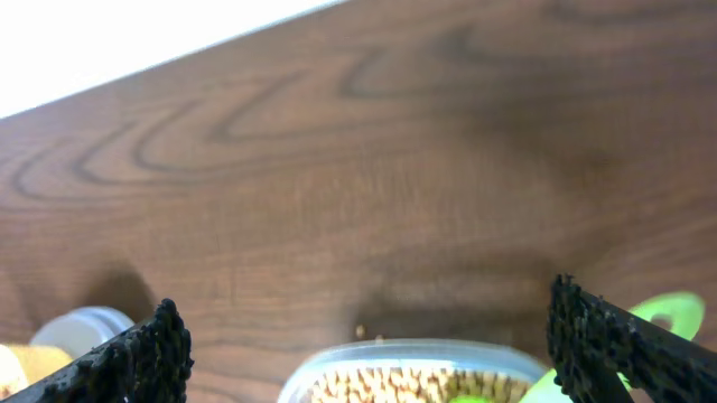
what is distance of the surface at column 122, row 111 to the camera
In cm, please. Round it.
Approximately 41 centimetres.

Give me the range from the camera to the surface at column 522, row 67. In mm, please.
I'd say 267 millimetres.

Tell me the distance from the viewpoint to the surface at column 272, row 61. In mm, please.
I'd estimate 347 millimetres.

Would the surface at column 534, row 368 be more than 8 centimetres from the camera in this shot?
Yes.

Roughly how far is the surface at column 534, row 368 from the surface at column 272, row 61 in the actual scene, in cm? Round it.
I'd say 32 centimetres.

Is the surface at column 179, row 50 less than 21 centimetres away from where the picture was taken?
No.

